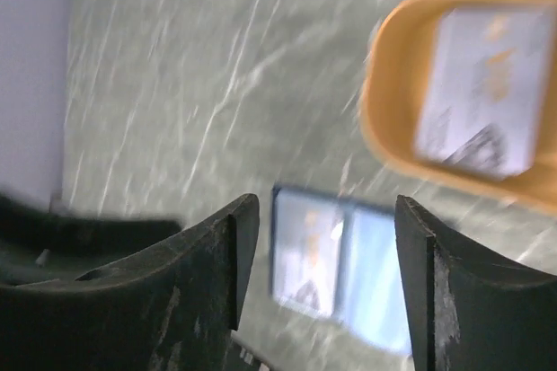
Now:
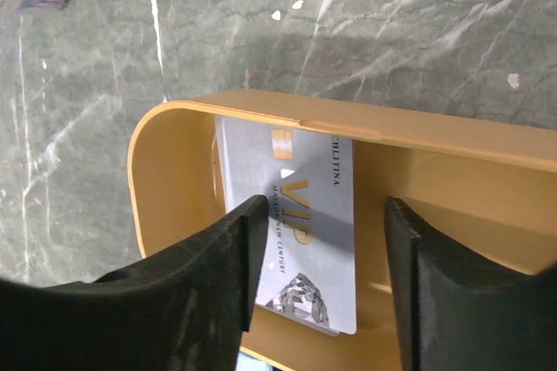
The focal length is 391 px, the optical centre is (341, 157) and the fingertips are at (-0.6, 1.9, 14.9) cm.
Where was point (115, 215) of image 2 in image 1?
[296, 124]
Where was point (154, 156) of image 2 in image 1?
[385, 52]
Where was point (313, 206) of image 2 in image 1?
[512, 69]
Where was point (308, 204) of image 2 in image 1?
[508, 69]
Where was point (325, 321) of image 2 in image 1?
[500, 163]
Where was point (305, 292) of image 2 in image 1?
[486, 143]
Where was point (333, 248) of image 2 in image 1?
[516, 104]
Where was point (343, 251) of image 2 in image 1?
[524, 105]
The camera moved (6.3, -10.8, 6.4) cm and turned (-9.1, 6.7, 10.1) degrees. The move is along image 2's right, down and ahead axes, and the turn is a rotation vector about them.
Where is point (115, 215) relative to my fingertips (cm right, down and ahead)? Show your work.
Match in image 1: (296, 124)
Lens distortion: small
Corrected for the turn = (296, 124) rotated by (9.1, -6.7, -10.1) degrees = (236, 72)
Shift in y = 72 - 215 = -143 px
Pixels from centre = 72 - 157 = -85 px
Depth = (focal length * move down - pixels from centre * move ahead) / shift = (391 * (-10.8) - (-85) * 6.4) / (-143) = (-4222.8 - (-544)) / (-143) = -3678.8 / (-143) = 25.7 cm
Right of the camera = (x - centre x) * depth / focal length = (115 - 341) * 25.7 / 391 = -14.9 cm
Down from the camera = (y - centre y) * depth / focal length = (215 - 157) * 25.7 / 391 = 3.8 cm
From the fingertips = (right, down, depth) - fingertips = (-14.9, 3.8, 25.7) - (-0.6, 1.9, 14.9) = (-14.3, 1.9, 10.8) cm
Is that point where the fingertips would close? no
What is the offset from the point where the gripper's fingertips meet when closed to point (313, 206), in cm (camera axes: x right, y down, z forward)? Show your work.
Match in image 1: (512, 69)
Lens distortion: small
Corrected for the turn = (512, 69) rotated by (9.1, -6.7, -10.1) degrees = (444, -19)
Shift in y = -19 - 206 = -225 px
Pixels from centre = -19 - 157 = -176 px
Depth = (focal length * move down - pixels from centre * move ahead) / shift = (391 * (-10.8) - (-176) * 6.4) / (-225) = (-4222.8 - (-1126.4)) / (-225) = -3096.4 / (-225) = 13.8 cm
Right of the camera = (x - centre x) * depth / focal length = (313 - 341) * 13.8 / 391 = -1.0 cm
Down from the camera = (y - centre y) * depth / focal length = (206 - 157) * 13.8 / 391 = 1.7 cm
From the fingertips = (right, down, depth) - fingertips = (-1.0, 1.7, 13.8) - (-0.6, 1.9, 14.9) = (-0.4, -0.2, -1.1) cm
Is that point where the fingertips would close? maybe
